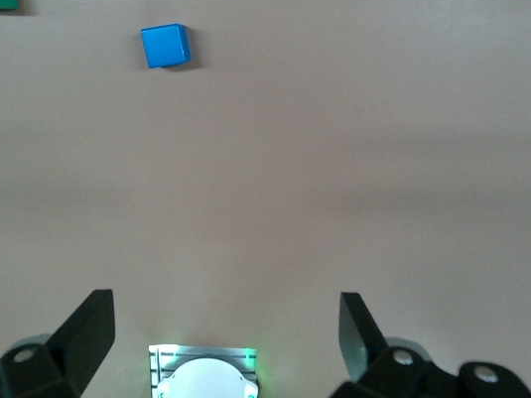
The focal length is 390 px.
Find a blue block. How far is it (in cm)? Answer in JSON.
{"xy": [167, 48], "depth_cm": 49.4}
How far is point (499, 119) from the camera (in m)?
0.574
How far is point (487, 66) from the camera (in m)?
0.551
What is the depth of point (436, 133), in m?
0.580
